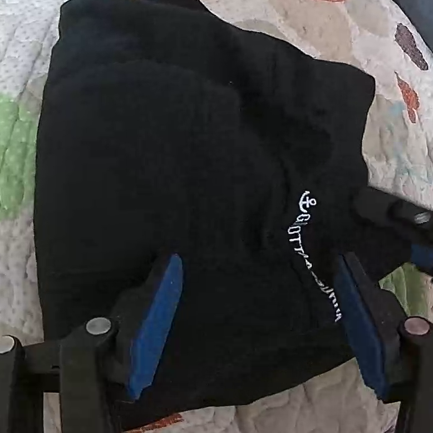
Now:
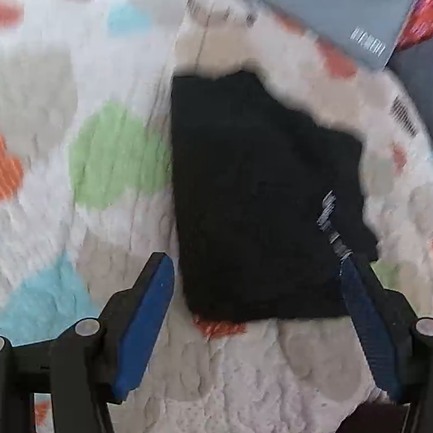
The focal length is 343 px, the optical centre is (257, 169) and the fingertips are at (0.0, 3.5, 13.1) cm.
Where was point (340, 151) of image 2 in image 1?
[329, 96]
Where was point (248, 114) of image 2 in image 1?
[170, 54]
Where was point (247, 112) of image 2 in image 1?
[169, 51]
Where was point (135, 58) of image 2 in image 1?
[17, 9]
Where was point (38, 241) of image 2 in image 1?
out of view
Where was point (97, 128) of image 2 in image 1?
out of view
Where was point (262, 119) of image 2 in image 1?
[195, 59]
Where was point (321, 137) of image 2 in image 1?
[298, 79]
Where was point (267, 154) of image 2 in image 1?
[204, 119]
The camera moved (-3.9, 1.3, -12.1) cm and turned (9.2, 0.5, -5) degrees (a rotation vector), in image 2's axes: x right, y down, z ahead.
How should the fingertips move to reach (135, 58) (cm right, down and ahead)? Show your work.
Same point in image 1: (17, 9)
Lens distortion: too large to triangulate
Depth by eye ≈ 31.3 cm
Right of the camera ≈ -12.1 cm
Down from the camera ≈ -11.0 cm
Offset = (right, down, depth) - fingertips = (-12.1, -11.0, 31.3) - (0.0, 3.5, 13.1) = (-12.1, -14.5, 18.2) cm
Would the fingertips close on that exact spot? no
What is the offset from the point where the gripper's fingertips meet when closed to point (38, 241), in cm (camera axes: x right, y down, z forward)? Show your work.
Same point in image 1: out of view, so can't triangulate
Depth by eye ≈ 18.0 cm
Right of the camera ≈ -13.8 cm
Down from the camera ≈ 4.5 cm
Offset = (right, down, depth) - fingertips = (-13.8, 4.5, 18.0) - (0.0, 3.5, 13.1) = (-13.8, 1.0, 4.9) cm
Would the fingertips close on that exact spot? no
